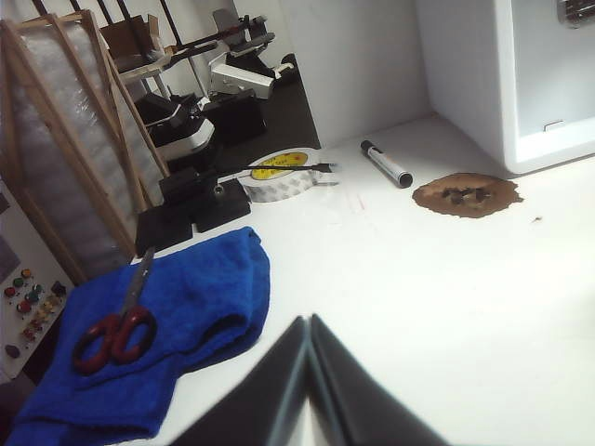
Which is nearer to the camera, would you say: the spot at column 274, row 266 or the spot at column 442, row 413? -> The spot at column 442, row 413
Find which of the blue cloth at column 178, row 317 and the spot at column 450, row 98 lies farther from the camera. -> The spot at column 450, row 98
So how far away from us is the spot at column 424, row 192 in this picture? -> 47.1 centimetres
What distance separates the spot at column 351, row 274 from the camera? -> 39.1 centimetres
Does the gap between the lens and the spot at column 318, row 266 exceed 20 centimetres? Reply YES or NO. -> YES
